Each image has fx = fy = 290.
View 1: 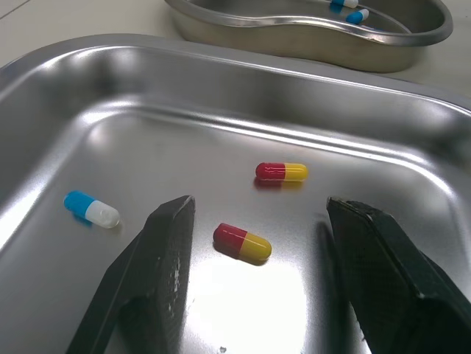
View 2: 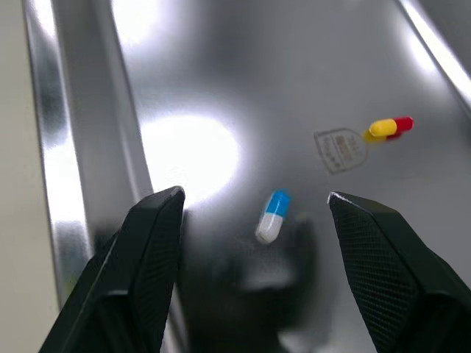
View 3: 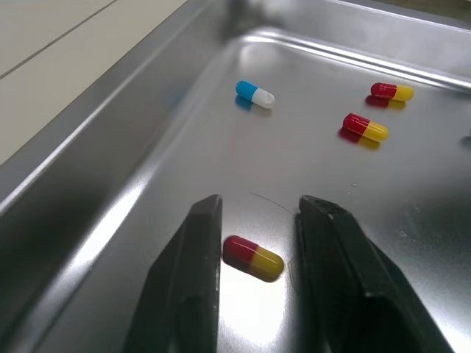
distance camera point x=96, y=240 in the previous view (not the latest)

89 mm.

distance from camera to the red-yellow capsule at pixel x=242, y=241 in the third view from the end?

92 mm.

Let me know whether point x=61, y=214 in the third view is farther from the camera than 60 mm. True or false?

True.

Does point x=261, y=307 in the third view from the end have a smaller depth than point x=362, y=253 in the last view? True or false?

False.

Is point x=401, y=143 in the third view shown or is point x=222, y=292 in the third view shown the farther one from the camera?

Point x=401, y=143 in the third view shown.

